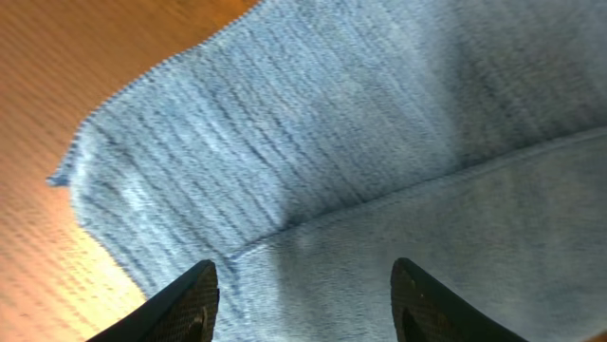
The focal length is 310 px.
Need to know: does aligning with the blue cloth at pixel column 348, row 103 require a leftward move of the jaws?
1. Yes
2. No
2
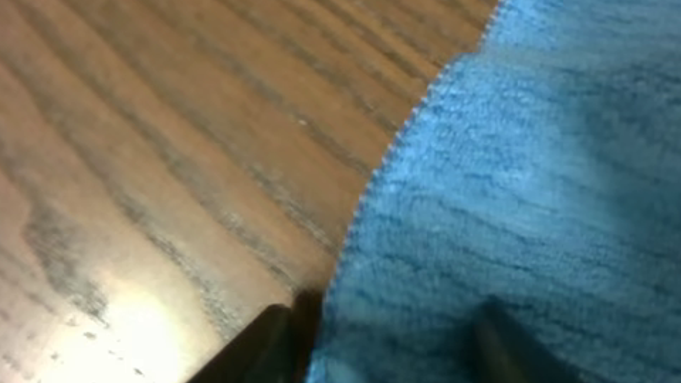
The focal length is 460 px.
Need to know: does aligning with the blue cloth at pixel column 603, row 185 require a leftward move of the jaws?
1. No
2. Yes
1
